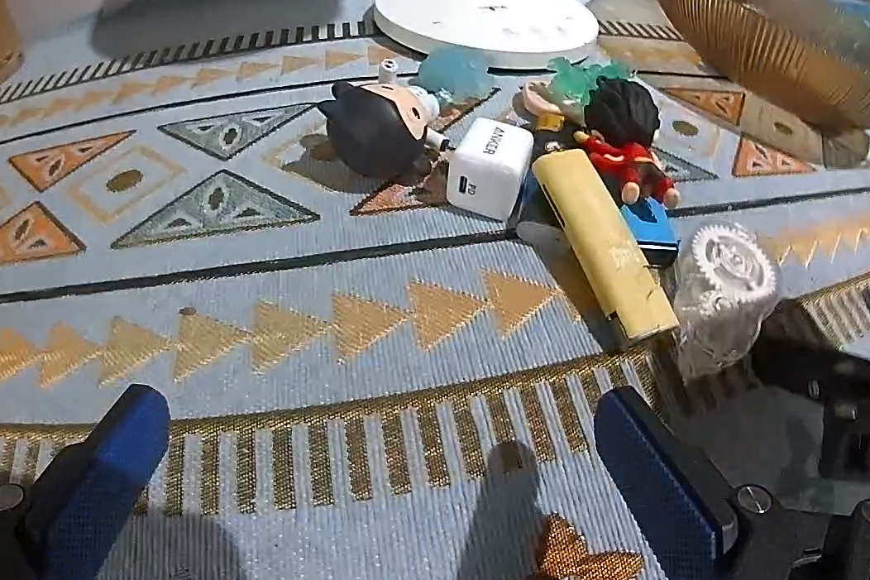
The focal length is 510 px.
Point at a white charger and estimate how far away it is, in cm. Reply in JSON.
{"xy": [487, 165], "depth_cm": 18.1}
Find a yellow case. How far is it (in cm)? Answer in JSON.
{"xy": [624, 285], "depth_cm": 15.4}
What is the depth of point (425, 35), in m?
0.28
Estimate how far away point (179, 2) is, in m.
0.37
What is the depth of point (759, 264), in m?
0.16
